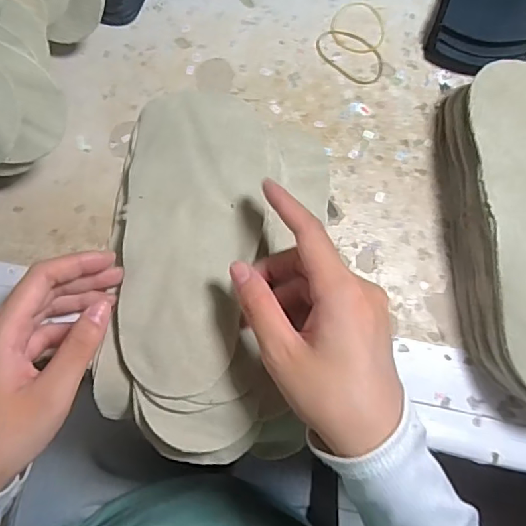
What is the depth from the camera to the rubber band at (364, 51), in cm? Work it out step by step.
Opposite edges: (320, 35), (381, 75)
Physical span parallel to the image plane ≈ 5.6 cm
Apparent span = √((381 - 320)² + (75 - 35)²) = 73 px
Focal length ≈ 510 px
Depth = focal length × physical span / apparent span = 510 × 5.6 / 73 = 39.1 cm
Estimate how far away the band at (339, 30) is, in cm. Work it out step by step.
Opposite edges: (329, 28), (383, 28)
Physical span parallel to the image plane ≈ 4.2 cm
Apparent span = 383 - 329 = 54 px
Depth = focal length × physical span / apparent span = 510 × 4.2 / 54 = 39.7 cm
